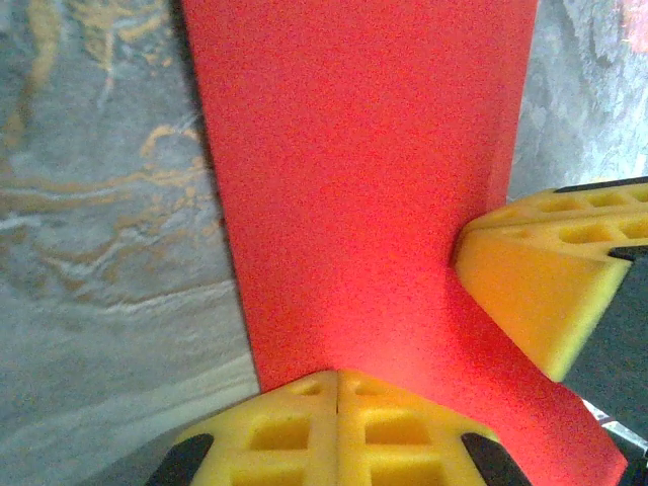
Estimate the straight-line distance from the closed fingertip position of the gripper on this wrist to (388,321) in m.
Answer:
0.02

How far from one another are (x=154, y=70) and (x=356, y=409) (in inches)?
2.41

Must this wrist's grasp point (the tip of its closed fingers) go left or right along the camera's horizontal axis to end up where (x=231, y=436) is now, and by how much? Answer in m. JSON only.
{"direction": "left", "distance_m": 0.017}

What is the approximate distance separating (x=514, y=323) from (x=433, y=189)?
0.132ft

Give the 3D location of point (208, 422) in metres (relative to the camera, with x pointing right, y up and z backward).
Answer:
(-0.020, -0.030, -0.067)

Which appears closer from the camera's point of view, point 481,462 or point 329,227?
point 481,462

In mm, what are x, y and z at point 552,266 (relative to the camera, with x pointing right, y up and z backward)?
(51, -5, -91)

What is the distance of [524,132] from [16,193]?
130mm

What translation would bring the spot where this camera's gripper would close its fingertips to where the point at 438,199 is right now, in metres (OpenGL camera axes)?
(0.027, 0.046, -0.008)

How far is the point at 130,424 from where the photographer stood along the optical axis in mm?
61

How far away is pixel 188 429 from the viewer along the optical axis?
0.07 meters

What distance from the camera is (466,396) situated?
148 mm

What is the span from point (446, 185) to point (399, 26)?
4.1cm

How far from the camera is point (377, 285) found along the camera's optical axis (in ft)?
0.30

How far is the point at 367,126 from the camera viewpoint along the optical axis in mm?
75

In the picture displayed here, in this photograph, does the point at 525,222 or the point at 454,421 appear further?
the point at 525,222

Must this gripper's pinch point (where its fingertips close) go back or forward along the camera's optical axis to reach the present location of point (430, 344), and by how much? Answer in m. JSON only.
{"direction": "forward", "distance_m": 0.027}

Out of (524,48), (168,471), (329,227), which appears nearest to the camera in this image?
(168,471)

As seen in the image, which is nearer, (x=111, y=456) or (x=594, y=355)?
(x=111, y=456)

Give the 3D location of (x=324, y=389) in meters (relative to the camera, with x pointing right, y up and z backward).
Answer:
(-0.001, -0.029, -0.080)

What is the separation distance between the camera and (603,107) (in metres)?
0.17

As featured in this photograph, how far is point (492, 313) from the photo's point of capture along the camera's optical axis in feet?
0.35

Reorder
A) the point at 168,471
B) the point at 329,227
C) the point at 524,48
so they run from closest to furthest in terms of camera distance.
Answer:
the point at 168,471, the point at 329,227, the point at 524,48

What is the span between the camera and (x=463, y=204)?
11.0 cm

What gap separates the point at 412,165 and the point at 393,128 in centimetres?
1.2

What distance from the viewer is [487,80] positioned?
99 millimetres

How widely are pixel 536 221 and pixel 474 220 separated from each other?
0.02m
